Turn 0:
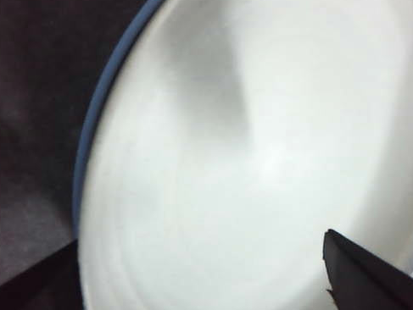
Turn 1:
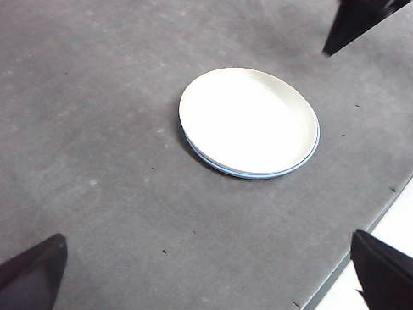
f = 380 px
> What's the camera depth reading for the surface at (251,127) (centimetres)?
56.8
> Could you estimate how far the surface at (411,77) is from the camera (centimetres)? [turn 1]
67.5
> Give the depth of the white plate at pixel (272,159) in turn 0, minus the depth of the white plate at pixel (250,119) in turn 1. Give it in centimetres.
-40.3
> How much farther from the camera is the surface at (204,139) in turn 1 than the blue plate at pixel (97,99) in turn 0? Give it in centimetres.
41.1
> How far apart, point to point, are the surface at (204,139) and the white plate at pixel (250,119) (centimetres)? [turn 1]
8.1
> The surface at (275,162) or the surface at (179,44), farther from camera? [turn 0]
surface at (275,162)
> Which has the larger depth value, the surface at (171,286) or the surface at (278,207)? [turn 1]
surface at (278,207)
